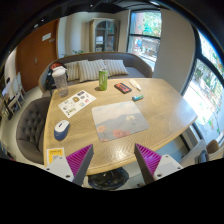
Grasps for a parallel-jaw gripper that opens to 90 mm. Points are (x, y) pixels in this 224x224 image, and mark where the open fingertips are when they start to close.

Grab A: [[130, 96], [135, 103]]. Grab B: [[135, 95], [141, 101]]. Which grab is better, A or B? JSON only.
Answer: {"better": "B", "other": "slips"}

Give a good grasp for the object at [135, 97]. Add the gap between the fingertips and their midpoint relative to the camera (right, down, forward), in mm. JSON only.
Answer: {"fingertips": [[131, 96], [136, 103]], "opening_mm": 72, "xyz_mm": [139, -80, 550]}

